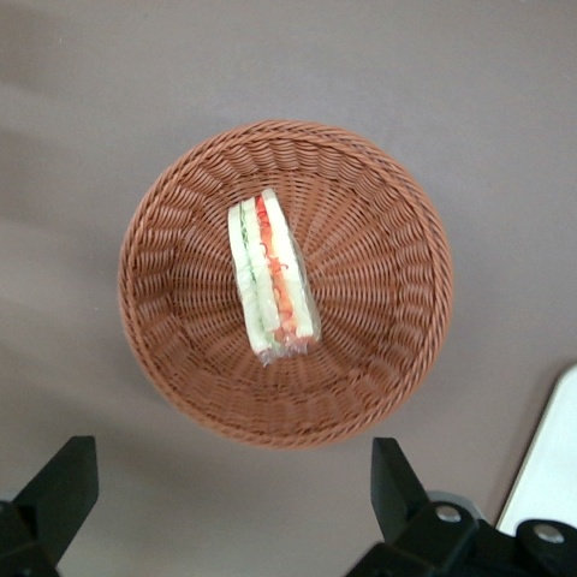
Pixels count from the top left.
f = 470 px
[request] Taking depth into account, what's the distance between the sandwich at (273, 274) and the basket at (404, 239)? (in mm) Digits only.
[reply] 139
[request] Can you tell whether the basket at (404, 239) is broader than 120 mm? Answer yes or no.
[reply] yes
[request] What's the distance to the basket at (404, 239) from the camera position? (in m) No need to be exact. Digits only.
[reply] 0.42
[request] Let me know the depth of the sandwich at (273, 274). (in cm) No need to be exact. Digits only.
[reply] 36
